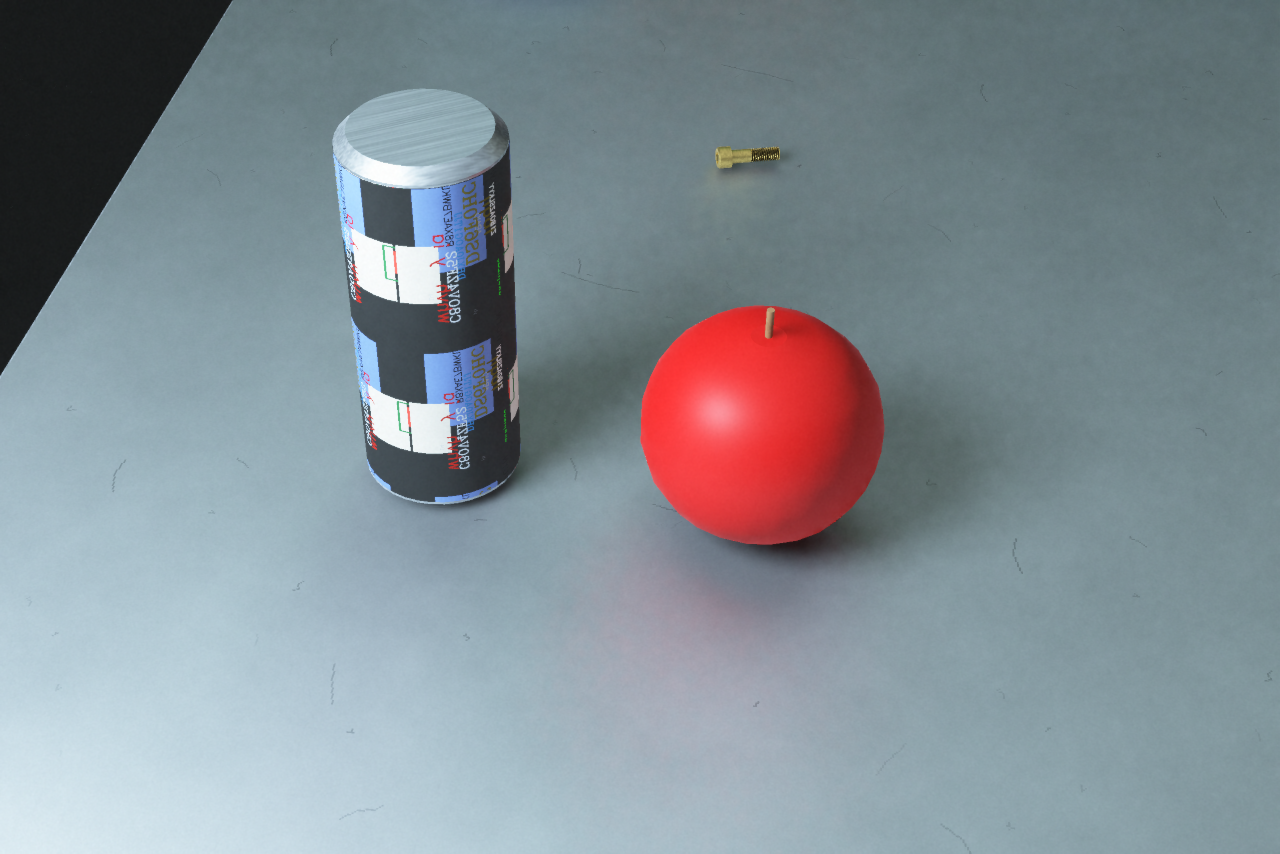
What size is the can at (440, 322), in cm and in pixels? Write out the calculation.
Actual size: about 13.8 cm
Edge pixels: (415, 89), (460, 502)
Size in the image = sqrt((460 - 415)^2 + (502 - 89)^2) = 415 px
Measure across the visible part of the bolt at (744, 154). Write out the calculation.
Actual size: about 2.8 cm
Edge pixels: (716, 158), (779, 151)
Size in the image = sqrt((779 - 716)^2 + (158 - 151)^2) = 63 px
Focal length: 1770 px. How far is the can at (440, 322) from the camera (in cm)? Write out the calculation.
Depth = focal length * actual size / size in the image = 1770 * 13.8 / 415 = 58.9 cm
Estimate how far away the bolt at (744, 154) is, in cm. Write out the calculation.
Depth = focal length * actual size / size in the image = 1770 * 2.8 / 63 = 78.7 cm
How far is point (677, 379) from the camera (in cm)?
55.6
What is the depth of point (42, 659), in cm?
54.5
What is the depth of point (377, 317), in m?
0.550
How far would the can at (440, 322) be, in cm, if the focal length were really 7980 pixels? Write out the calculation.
Depth = focal length * actual size / size in the image = 7980 * 13.8 / 415 = 265.4 cm
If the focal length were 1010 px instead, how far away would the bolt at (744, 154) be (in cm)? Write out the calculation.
Depth = focal length * actual size / size in the image = 1010 * 2.8 / 63 = 44.9 cm
